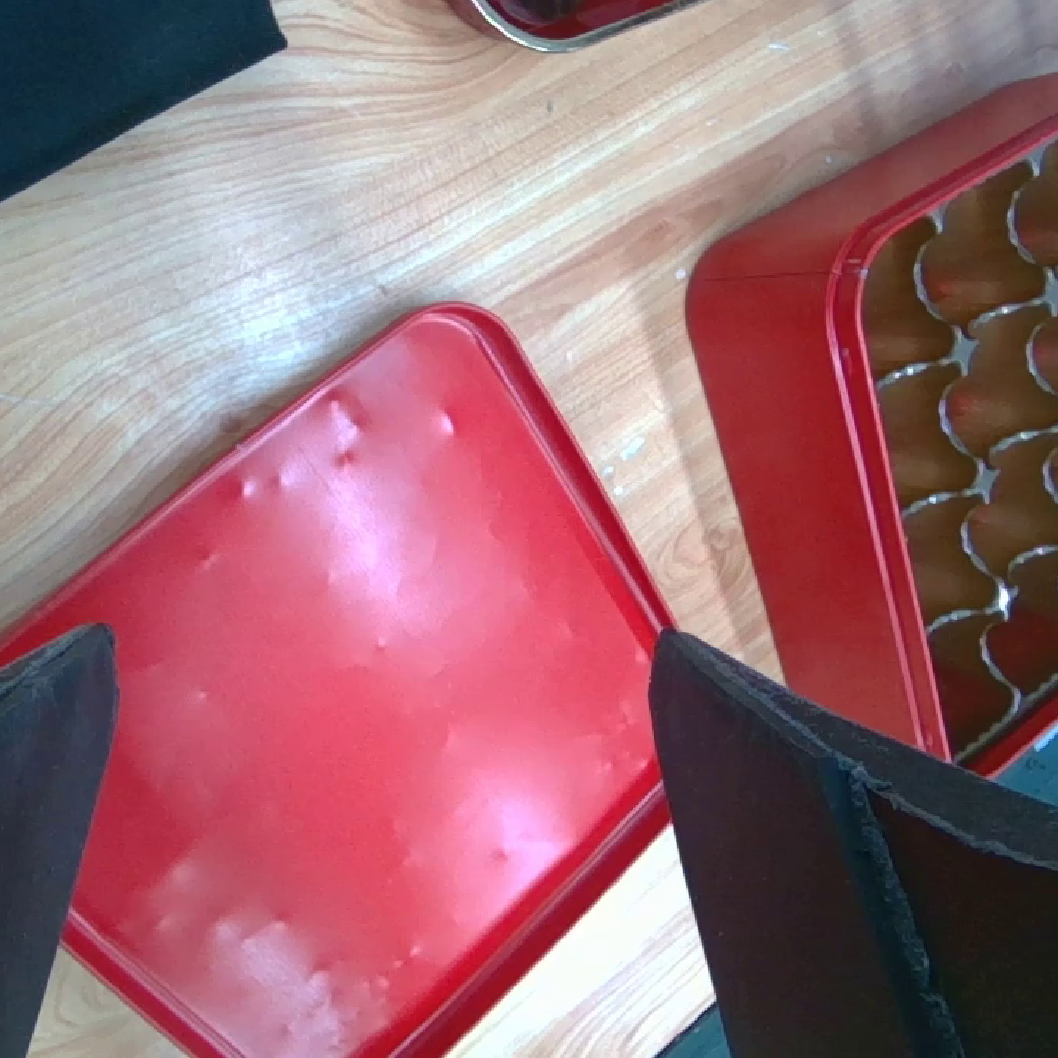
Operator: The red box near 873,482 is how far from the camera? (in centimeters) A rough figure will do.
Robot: Its depth is about 26cm.
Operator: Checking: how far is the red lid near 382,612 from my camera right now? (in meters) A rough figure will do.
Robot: 0.26m from the camera.
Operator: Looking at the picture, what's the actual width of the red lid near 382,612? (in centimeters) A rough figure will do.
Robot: Maybe 19cm.
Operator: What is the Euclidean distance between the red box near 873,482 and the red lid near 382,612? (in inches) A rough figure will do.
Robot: Roughly 5in.
